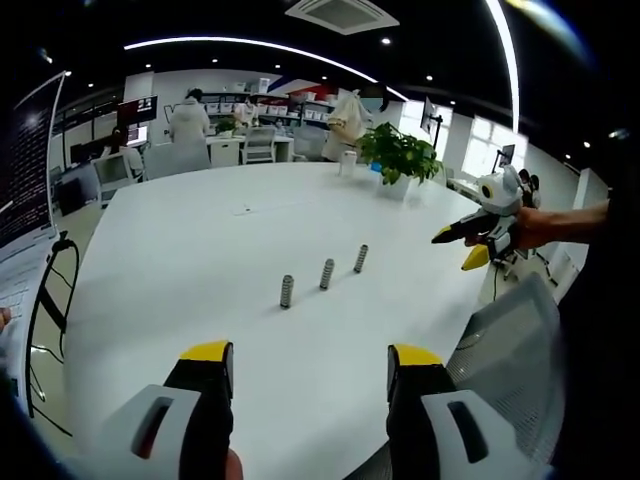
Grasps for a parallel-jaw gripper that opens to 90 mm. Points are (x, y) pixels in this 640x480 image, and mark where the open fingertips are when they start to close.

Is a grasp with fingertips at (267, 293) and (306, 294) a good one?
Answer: Yes

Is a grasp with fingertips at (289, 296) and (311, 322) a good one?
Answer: No

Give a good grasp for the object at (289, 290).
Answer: [[273, 303], [299, 284]]

